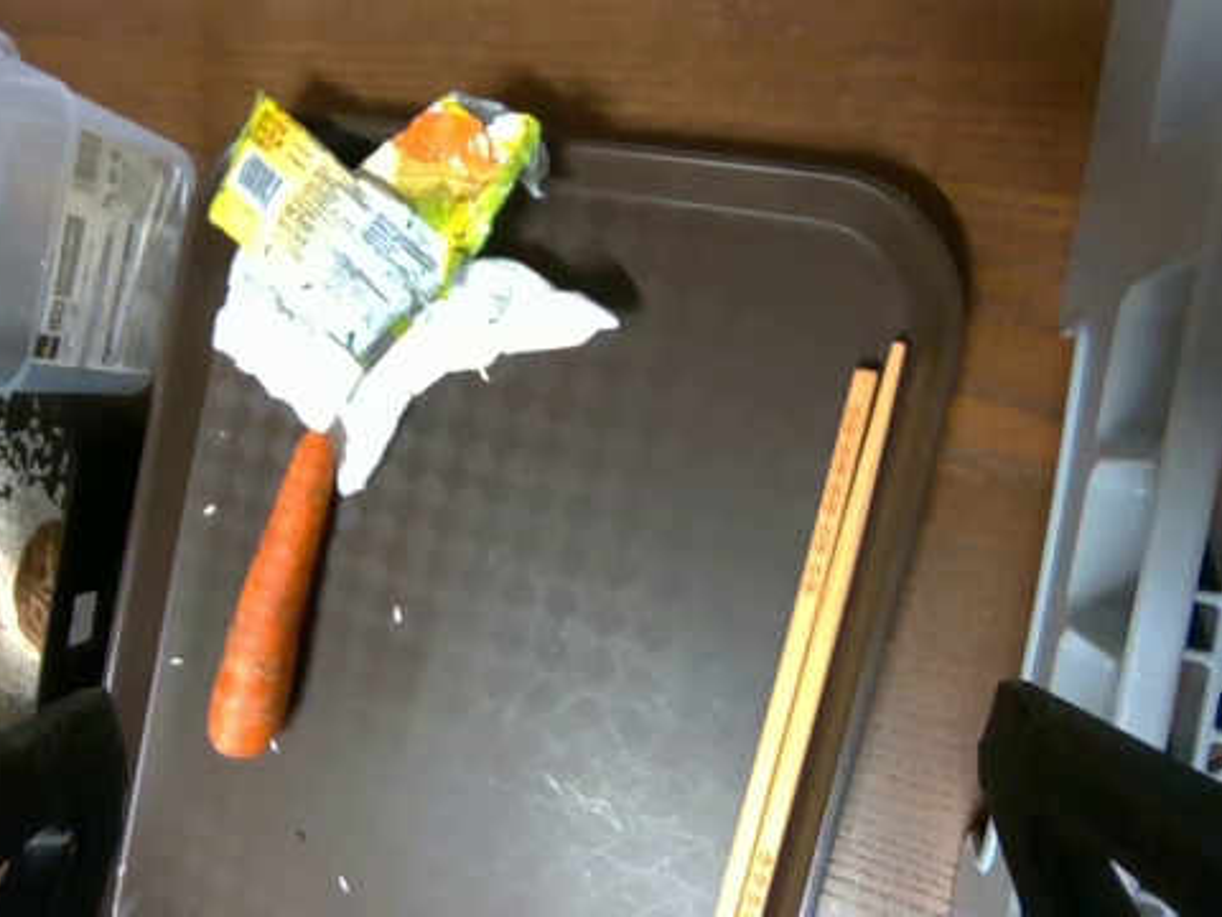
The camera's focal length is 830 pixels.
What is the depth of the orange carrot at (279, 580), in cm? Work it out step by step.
True size: about 13.0 cm
Edge pixels: (235, 757), (316, 434)
Apparent size = sqrt((316 - 235)^2 + (757 - 434)^2) = 333 px
Depth = focal length * true size / apparent size = 830 * 13.0 / 333 = 32.4 cm
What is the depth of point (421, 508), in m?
0.316
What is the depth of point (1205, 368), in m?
0.147
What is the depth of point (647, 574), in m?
0.283
